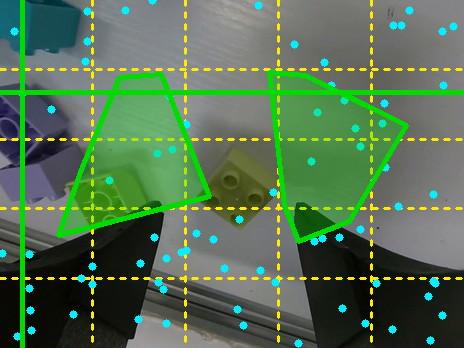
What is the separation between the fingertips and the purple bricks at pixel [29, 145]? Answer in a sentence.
It measures 115 mm.
